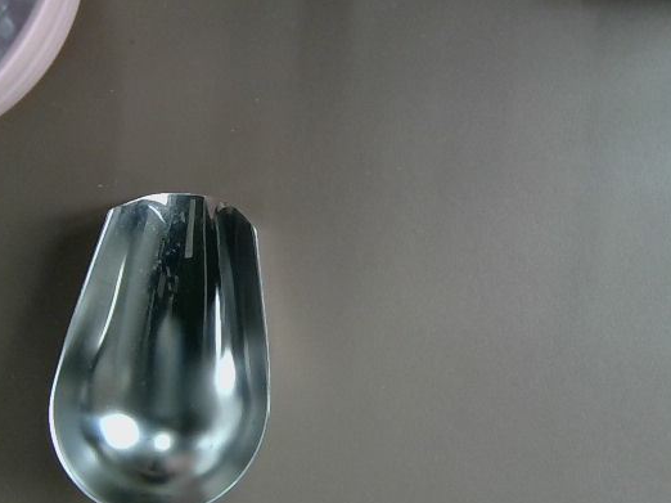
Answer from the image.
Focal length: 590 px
Give me the range from the camera to the point at column 643, row 439.
335 millimetres
Work out which of the point at column 647, row 139 and the point at column 142, row 475 is closer to the camera.
The point at column 142, row 475
Which is closest to the camera between the point at column 44, row 31 and the point at column 575, row 203?
The point at column 44, row 31
How far does the point at column 647, row 139 sit from the point at column 573, row 443?
169 millimetres
depth from camera for the point at column 573, row 443
331 millimetres
How far is the point at column 499, row 7 to the point at column 44, row 31?
219 millimetres
what depth is the point at column 499, row 7 at
311 millimetres
